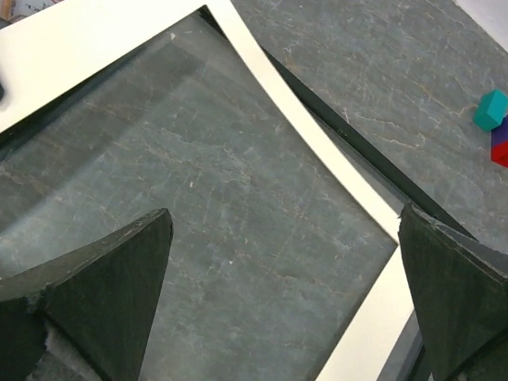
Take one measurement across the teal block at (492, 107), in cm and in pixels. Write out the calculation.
Real size ≈ 5.7 cm
Endpoints: (483, 129), (500, 91)
Apparent size = √((500 − 483)² + (129 − 91)²) = 42 px
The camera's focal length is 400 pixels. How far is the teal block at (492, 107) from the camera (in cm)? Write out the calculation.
Depth = focal length × real size ÷ apparent size = 400 × 5.7 ÷ 42 = 54.3 cm
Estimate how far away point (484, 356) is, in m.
0.09
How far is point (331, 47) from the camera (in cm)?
48.0
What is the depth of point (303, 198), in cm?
40.6
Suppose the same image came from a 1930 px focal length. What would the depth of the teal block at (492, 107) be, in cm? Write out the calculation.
Depth = focal length × real size ÷ apparent size = 1930 × 5.7 ÷ 42 = 261.9 cm
